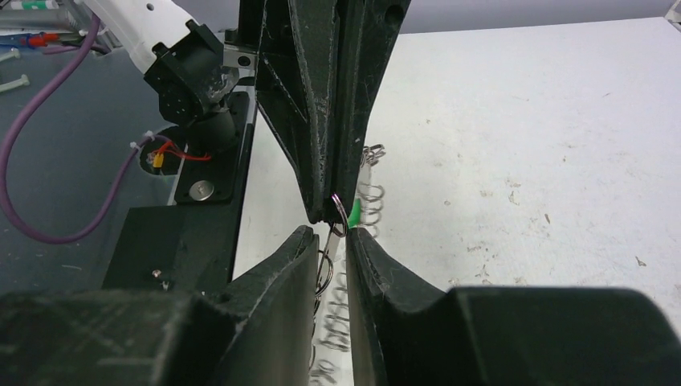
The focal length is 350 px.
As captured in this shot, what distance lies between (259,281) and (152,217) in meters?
0.378

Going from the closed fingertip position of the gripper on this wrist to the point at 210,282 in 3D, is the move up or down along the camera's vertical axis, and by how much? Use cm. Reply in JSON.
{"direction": "down", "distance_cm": 7.5}

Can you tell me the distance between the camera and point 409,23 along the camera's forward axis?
2.101 feet

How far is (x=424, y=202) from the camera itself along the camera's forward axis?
0.408 meters

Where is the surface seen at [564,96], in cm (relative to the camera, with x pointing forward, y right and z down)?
(50.2, 33.0, -13.9)

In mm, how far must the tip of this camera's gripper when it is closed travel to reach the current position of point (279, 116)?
60

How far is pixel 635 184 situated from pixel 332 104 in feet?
1.477

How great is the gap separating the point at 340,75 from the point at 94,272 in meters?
0.379

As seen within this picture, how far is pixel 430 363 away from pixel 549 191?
43.6cm

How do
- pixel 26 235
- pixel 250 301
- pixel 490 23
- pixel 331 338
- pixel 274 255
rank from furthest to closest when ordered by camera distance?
1. pixel 490 23
2. pixel 26 235
3. pixel 331 338
4. pixel 274 255
5. pixel 250 301

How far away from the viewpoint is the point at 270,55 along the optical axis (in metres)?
0.155

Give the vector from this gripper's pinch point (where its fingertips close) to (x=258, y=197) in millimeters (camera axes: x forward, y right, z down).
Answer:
(273, -93, -12)

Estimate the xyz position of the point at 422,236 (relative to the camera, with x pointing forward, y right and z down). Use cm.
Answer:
(38.1, 9.2, 4.8)

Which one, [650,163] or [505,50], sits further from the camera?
[505,50]

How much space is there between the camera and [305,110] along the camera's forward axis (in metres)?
0.151

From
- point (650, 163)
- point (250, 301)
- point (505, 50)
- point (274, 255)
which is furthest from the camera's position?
point (505, 50)

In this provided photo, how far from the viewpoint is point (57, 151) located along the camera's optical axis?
19.07 inches

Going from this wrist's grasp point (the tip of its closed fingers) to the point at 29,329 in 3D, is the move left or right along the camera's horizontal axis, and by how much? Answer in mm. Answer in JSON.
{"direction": "left", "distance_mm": 26}

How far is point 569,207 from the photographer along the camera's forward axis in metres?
0.394

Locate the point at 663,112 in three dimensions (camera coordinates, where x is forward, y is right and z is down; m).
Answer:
(0.474, 0.448, -0.110)

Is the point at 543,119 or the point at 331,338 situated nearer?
the point at 331,338

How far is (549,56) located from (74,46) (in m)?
0.844

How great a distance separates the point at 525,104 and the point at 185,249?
19.29 inches

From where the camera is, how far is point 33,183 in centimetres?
45.1

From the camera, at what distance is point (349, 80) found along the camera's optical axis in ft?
0.426

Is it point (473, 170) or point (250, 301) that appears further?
point (473, 170)

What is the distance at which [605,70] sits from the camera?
53.3 centimetres
